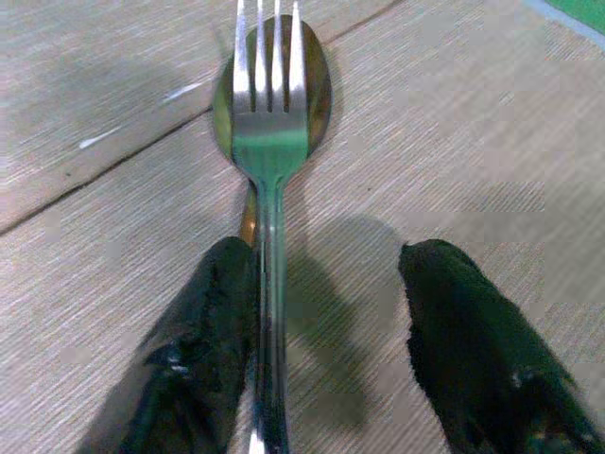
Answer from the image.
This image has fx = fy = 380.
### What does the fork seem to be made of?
The fork seems to be made of shiny metal.

### Could you tell me how far apart the spot seen at (x=318, y=85) and the shiny steel fork seen at (x=269, y=142) really are? A rough figure will do. Say it as you would aloud.
Thirty-one millimetres

### How far does the camera sit from the spot seen at (x=318, y=85)? A rough figure will do. Say it as you would aloud.
One hundred thirty-eight millimetres

### I need to know: is the point at (x=258, y=40) nearer the camera than the point at (x=164, y=344) is?
No

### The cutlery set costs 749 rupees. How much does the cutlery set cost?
749 rupees

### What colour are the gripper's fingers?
The gripper's fingers are black.

### How much distance separates the camera from the shiny steel fork seen at (x=269, y=142)? A rough figure will do. Say it as you would aloud.
One hundred twenty-five millimetres

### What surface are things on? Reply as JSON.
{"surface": "pale wood-grain tabletop"}

